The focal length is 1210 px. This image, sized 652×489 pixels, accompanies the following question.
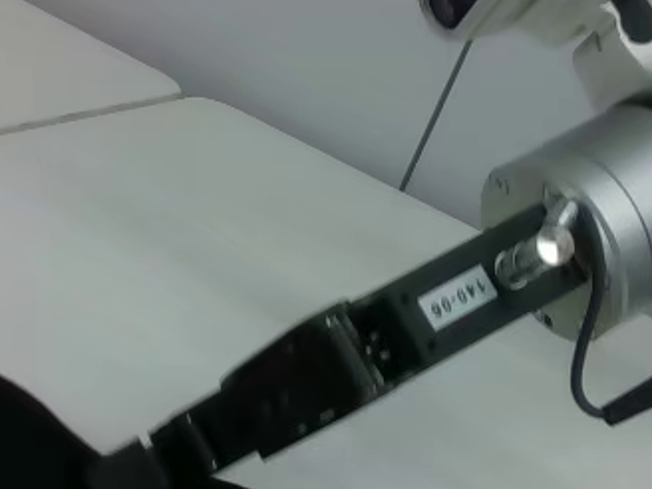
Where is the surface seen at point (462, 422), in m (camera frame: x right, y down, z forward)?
(0.061, 0.080, 0.545)

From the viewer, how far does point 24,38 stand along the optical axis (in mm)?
797

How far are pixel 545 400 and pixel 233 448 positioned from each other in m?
0.297

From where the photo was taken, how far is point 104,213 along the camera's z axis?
59.6cm

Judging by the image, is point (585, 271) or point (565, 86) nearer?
point (585, 271)

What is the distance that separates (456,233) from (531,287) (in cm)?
45.5

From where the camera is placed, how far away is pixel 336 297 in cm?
61.7

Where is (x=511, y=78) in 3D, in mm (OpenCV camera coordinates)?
(124, -111, 822)

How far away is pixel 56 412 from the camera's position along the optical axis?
42.1 cm

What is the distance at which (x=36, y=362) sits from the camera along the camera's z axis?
445 mm

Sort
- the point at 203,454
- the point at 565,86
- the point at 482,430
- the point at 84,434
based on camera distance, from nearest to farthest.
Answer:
the point at 203,454 < the point at 84,434 < the point at 482,430 < the point at 565,86

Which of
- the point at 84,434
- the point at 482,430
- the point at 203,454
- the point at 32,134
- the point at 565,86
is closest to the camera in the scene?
the point at 203,454

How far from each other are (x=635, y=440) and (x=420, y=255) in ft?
0.598

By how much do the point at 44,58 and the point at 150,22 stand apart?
12.7cm

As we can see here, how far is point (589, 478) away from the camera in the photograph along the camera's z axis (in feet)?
1.786

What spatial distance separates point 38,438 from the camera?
14.81 inches

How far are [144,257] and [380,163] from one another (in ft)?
1.059

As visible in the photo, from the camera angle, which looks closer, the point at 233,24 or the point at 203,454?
the point at 203,454

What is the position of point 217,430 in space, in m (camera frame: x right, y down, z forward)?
(-0.031, 0.053, 0.342)

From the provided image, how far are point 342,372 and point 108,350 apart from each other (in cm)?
17.4

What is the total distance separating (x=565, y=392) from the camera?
0.625m

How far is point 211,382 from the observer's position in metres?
0.485

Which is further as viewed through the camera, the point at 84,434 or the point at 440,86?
the point at 440,86
